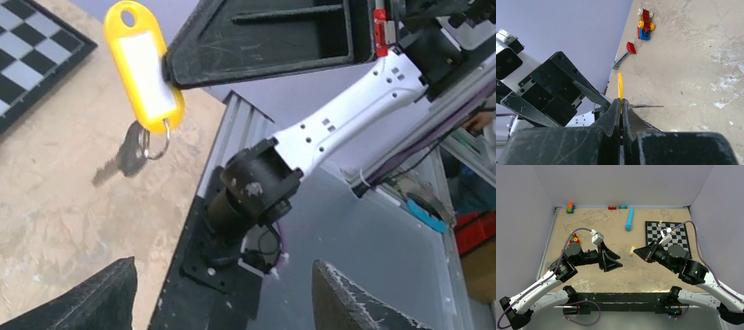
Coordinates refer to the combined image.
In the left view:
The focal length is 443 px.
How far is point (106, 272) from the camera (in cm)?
12.7
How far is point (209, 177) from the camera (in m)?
0.65
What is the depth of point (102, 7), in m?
0.73
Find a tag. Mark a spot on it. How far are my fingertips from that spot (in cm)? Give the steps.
Where the fingertips would meet: pixel (223, 271), depth ≈ 14.8 cm
Tag: pixel (142, 63), depth ≈ 15.9 cm
Forward = object depth − fingertip depth = 15.9 − 14.8 = 1.1 cm
Right of the fingertips ≈ -3.0 cm
Down from the fingertips ≈ -7.3 cm
Straight-line distance = √(forward² + right² + down²) = √(1.1² + (-3.0)² + (-7.3)²) = 8.0 cm
